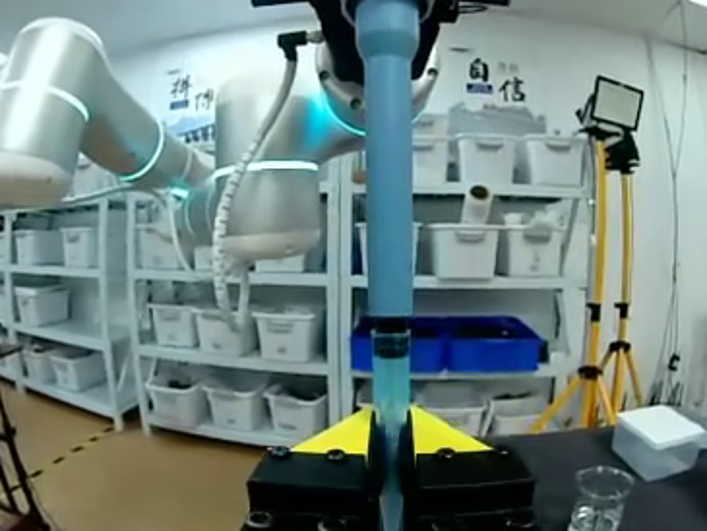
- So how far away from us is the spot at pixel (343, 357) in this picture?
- Looks like 1837 millimetres.
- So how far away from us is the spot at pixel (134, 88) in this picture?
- Looks like 2604 millimetres.
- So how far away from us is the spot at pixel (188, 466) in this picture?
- Looks like 1783 millimetres.
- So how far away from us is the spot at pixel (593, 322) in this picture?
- Looks like 1542 millimetres.
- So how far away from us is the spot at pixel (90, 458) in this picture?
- Looks like 1668 millimetres.
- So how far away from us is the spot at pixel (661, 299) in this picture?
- Looks like 2048 millimetres.
